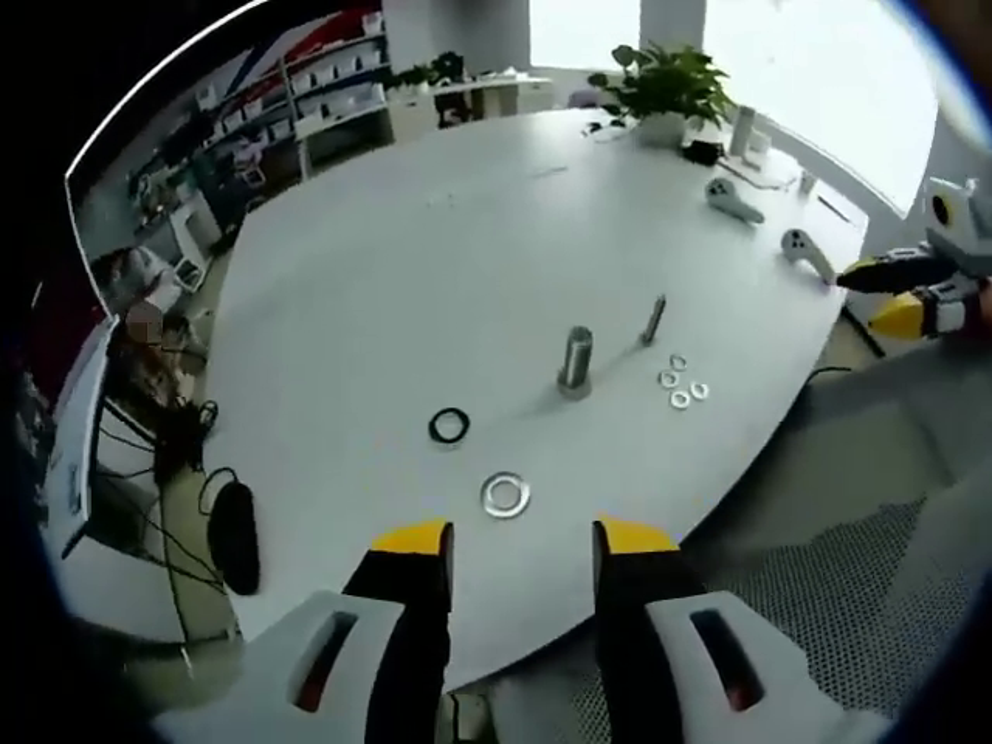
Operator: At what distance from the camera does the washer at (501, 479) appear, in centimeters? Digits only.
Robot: 24.7
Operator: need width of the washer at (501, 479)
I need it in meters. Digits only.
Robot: 0.037
